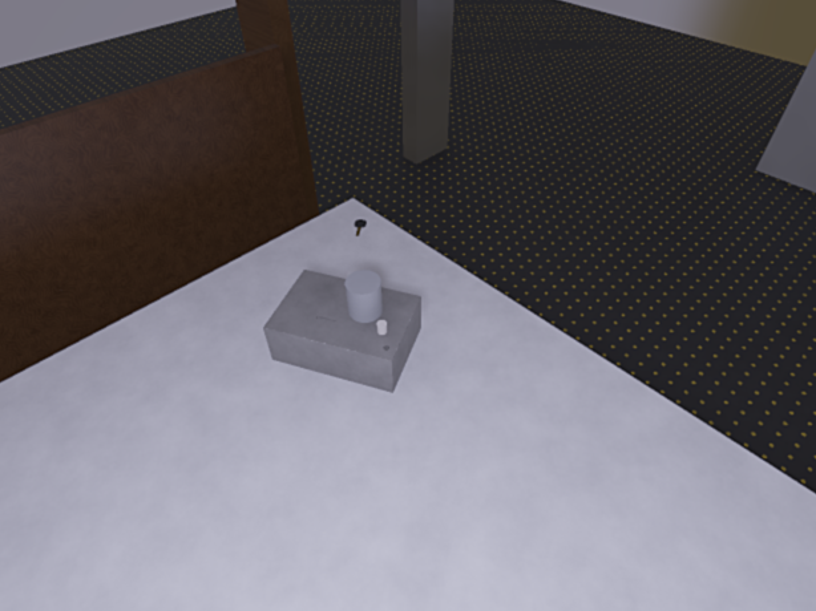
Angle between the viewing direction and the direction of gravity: 44 deg
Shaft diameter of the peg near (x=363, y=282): 2.0 in
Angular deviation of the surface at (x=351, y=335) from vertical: 90 deg
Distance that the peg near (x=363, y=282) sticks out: 2.3 in
